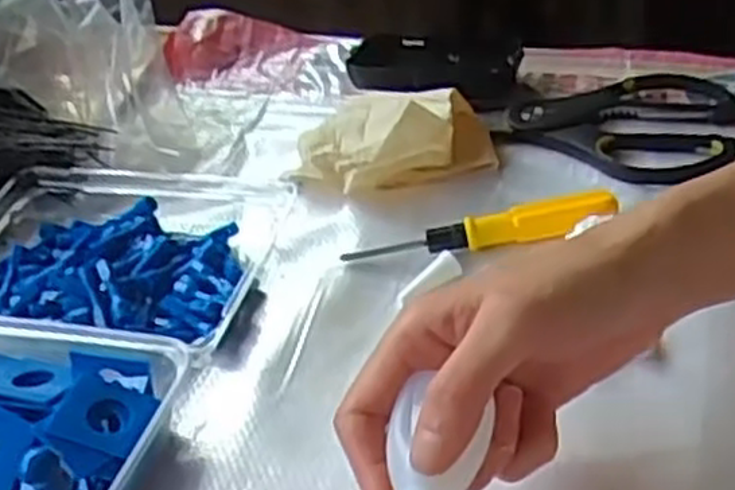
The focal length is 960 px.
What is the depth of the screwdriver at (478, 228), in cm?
49.7
